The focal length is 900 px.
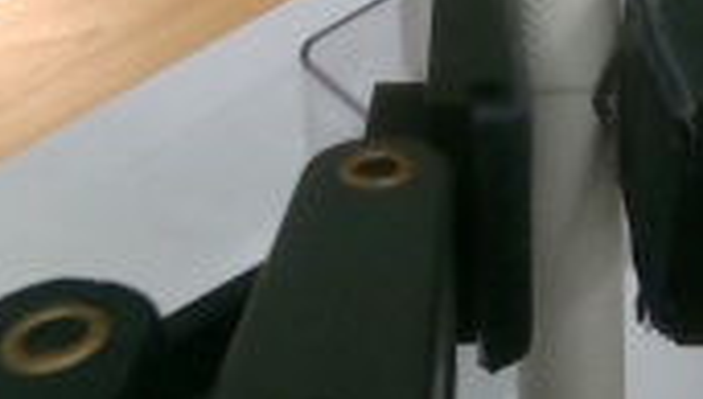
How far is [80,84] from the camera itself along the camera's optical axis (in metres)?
0.381

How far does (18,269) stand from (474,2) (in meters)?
0.248

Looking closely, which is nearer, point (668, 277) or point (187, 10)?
point (668, 277)

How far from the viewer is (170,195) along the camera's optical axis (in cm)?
32.7

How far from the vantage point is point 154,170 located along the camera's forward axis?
333 millimetres

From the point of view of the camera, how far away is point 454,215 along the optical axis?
2.96 inches

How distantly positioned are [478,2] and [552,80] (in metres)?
0.012

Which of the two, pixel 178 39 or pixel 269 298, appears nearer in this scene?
pixel 269 298

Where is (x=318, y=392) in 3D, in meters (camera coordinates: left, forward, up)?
(0.002, 0.058, -0.012)

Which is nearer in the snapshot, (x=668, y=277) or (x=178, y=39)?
(x=668, y=277)

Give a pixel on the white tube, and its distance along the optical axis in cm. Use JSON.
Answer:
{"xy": [569, 248], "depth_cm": 9.9}

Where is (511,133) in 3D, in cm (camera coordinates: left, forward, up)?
(-1.5, 8.0, 0.6)

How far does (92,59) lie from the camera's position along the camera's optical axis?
0.389m

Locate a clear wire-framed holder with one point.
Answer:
(351, 51)

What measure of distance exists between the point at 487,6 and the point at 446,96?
1.9 cm

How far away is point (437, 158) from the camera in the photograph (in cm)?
7.9

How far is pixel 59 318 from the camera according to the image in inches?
2.75

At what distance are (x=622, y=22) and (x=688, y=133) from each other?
2.4 centimetres

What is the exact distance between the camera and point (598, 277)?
100mm
